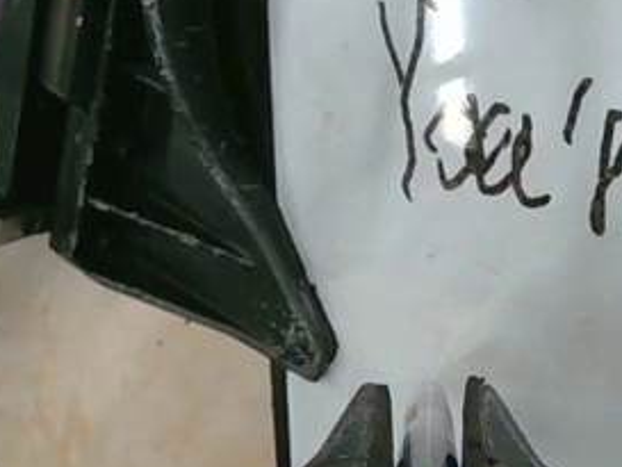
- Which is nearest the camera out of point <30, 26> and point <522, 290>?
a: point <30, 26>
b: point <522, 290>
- b: point <522, 290>
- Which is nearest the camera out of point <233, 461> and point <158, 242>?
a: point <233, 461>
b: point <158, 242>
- b: point <158, 242>
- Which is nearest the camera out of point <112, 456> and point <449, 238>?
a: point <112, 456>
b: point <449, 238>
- b: point <449, 238>
